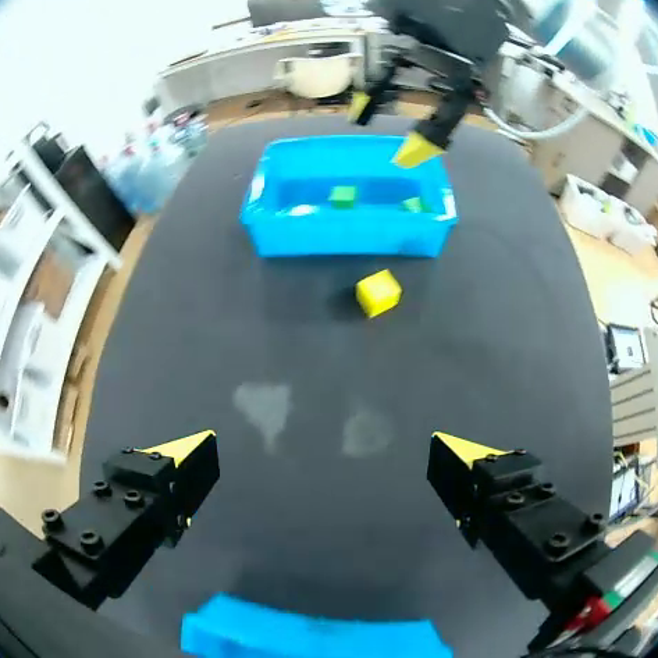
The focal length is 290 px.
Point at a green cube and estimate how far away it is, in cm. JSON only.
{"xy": [344, 195], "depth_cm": 33.7}
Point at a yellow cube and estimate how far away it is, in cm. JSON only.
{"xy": [379, 292], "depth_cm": 28.3}
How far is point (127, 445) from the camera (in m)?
0.268
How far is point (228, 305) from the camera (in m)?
0.331
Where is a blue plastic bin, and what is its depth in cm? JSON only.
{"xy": [341, 160], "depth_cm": 37.1}
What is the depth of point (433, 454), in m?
0.103
